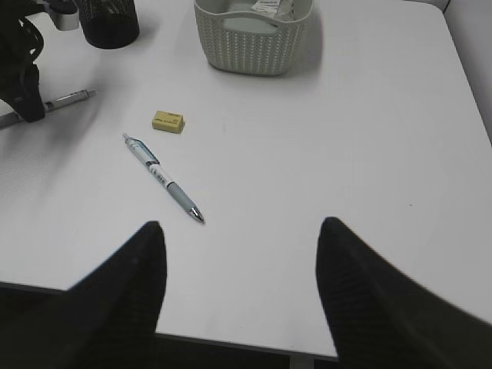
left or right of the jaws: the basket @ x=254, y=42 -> right
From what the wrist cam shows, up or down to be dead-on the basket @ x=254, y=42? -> up
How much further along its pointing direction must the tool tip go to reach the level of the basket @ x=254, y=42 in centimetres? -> 38.4 centimeters
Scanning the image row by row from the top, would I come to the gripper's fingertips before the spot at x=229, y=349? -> yes
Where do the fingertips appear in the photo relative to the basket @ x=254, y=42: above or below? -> below
